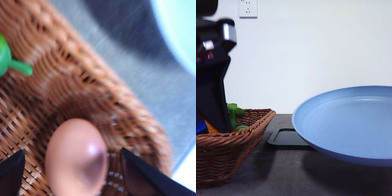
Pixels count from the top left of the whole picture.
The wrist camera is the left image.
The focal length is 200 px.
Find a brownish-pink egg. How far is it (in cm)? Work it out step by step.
Position in the image: (76, 161)
Edge pixels: (45, 162), (108, 162)
Span in pixels = 108 - 45 = 63 px
Physical span ≈ 4.5 cm
Distance from the camera = focal length × physical span / span in pixels = 200 × 4.5 / 63 = 14.3 cm
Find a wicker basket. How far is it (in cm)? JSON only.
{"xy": [123, 110], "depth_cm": 13.0}
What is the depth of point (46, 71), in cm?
13.9
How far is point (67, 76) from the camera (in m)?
0.133
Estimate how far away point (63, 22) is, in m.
0.119
